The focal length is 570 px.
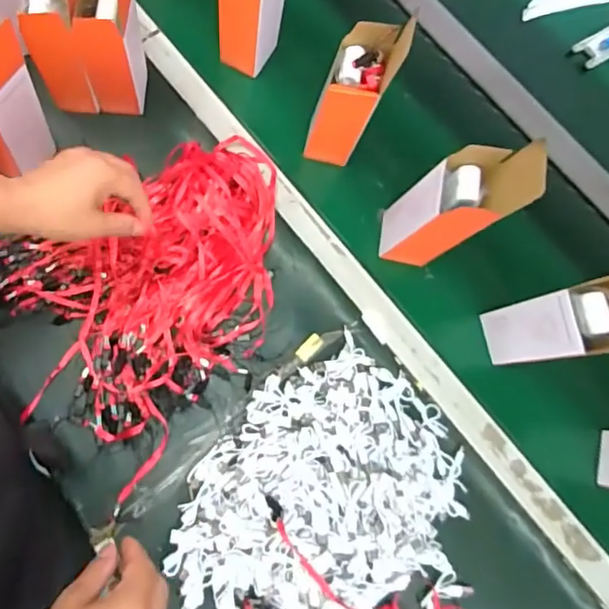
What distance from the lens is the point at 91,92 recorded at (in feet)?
2.179

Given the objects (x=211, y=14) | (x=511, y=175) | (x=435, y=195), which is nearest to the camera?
(x=511, y=175)

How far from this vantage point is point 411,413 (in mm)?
703

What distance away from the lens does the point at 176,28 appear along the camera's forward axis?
2.585 feet

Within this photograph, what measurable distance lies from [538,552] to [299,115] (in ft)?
1.949

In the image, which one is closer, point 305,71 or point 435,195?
point 435,195

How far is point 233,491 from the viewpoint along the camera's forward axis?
2.083 ft

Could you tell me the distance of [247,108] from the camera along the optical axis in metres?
0.766

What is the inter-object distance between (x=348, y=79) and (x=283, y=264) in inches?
9.06

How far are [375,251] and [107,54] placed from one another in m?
0.408

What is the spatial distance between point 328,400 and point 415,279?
20.2 centimetres

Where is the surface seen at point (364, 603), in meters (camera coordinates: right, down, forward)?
(0.058, 0.313, 0.641)

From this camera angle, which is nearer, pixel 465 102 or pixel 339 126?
pixel 339 126

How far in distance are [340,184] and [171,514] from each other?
453 millimetres

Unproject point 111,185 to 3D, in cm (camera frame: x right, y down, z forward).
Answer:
(-18.0, -11.1, 50.0)

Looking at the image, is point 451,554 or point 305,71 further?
point 305,71

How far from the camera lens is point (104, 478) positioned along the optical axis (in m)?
0.624

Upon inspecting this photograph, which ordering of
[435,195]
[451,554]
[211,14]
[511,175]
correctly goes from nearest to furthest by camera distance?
[511,175] → [435,195] → [451,554] → [211,14]

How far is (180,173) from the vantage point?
26.77 inches

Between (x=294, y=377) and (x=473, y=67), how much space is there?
0.487m

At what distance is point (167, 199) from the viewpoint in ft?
2.191

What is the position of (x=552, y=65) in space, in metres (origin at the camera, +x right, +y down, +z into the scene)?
(0.350, -0.347, 0.853)

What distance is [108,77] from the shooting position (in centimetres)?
62.4
